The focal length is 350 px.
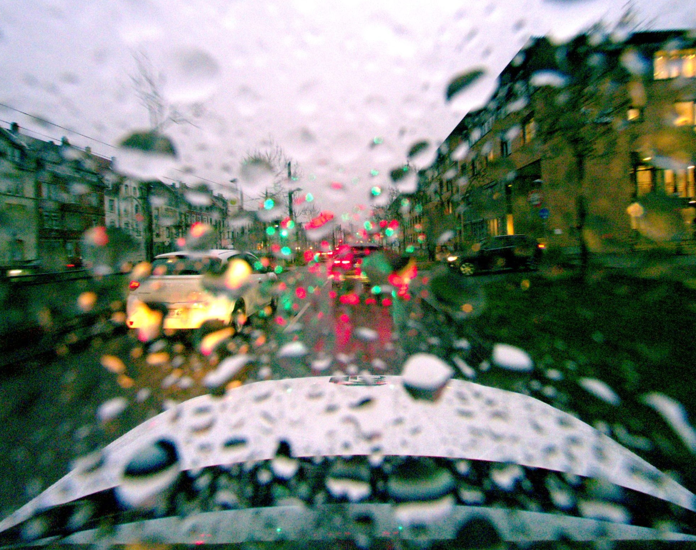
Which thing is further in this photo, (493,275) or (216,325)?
(493,275)

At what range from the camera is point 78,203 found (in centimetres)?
4657

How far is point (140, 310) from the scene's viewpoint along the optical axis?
496 centimetres

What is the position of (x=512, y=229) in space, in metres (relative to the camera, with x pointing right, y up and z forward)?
(5.40, 1.50, 11.20)

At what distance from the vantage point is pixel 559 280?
945cm

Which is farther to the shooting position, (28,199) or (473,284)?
(28,199)

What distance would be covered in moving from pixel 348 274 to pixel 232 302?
14.8 feet

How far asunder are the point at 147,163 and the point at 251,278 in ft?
18.9

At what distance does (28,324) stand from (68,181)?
52374mm

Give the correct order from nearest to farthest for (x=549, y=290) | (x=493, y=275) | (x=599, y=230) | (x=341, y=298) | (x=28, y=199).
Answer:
(x=549, y=290) < (x=341, y=298) < (x=493, y=275) < (x=599, y=230) < (x=28, y=199)

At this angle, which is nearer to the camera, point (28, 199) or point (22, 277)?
point (22, 277)

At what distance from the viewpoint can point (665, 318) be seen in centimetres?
536

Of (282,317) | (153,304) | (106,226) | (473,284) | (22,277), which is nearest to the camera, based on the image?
(153,304)

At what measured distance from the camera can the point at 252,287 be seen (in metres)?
6.62

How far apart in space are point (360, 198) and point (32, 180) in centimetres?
4871

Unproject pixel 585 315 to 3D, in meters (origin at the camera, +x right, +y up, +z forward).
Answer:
(4.09, -0.67, 6.01)

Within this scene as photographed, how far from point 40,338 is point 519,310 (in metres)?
8.03

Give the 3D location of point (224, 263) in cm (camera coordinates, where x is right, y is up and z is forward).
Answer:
(-194, 20, 548)

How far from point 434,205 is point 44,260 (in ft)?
153

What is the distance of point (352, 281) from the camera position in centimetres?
982

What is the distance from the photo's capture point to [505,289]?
8830 millimetres

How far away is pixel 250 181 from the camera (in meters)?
22.6

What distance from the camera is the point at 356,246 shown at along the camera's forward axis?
32.7 feet
